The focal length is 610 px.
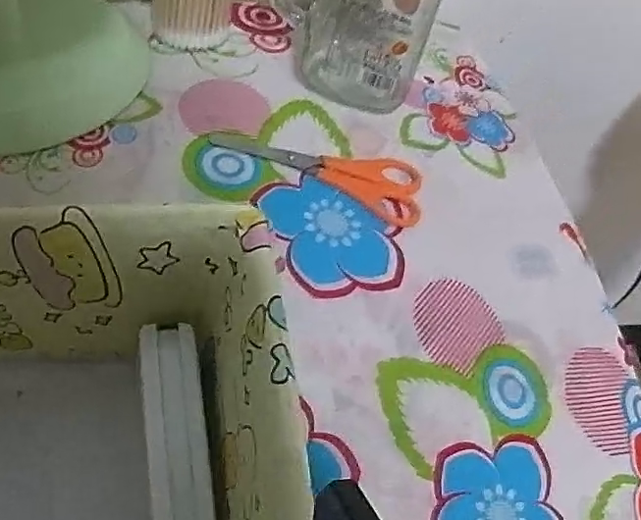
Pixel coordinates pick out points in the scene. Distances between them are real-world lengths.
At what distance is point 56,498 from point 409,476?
0.495 feet

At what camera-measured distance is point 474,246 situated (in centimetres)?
34.6

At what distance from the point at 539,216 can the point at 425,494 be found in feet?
0.680

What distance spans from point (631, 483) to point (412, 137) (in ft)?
0.809

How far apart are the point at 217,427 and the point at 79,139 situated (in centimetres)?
20.5

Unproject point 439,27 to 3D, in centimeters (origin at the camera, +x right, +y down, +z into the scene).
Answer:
(11.4, -20.1, 49.8)

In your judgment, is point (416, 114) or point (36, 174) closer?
point (36, 174)

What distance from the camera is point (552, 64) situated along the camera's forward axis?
59.4cm

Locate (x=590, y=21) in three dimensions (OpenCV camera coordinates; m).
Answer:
(0.295, -0.246, 0.551)

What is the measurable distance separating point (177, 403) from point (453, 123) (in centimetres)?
30.0

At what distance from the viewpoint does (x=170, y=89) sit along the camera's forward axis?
14.40 inches

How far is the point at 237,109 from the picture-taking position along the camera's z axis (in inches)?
14.48

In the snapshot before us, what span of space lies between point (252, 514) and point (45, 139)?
9.90 inches

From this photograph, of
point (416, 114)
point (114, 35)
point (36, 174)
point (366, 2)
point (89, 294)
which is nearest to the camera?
point (89, 294)

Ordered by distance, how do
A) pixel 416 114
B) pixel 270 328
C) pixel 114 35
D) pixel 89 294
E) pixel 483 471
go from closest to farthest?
1. pixel 270 328
2. pixel 89 294
3. pixel 483 471
4. pixel 114 35
5. pixel 416 114

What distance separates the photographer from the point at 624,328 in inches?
50.78

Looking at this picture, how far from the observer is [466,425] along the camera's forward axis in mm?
277

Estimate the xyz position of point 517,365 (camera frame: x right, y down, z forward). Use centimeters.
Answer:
(10.7, 5.1, 30.6)

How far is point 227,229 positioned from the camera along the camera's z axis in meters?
0.192

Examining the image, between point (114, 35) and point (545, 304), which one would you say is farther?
point (114, 35)

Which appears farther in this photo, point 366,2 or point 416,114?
point 416,114

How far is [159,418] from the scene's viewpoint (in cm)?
19.0

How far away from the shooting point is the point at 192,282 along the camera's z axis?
20.7 cm
